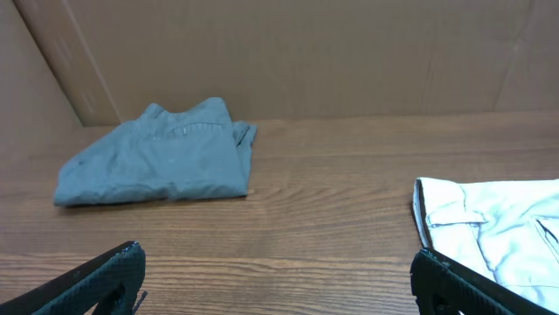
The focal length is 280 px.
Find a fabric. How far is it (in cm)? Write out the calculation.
Position in the image: (171, 156)
Edge pixels: (77, 155), (250, 146)
Size in the image = sqrt((250 - 77)**2 + (155 - 146)**2) = 173 px
Actual size ~ 27.6 cm
Distance = focal length * actual size / size in the image = 280 * 27.6 / 173 = 44.7 cm
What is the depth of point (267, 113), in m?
0.61
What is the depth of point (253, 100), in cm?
59.2
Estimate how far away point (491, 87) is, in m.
0.55
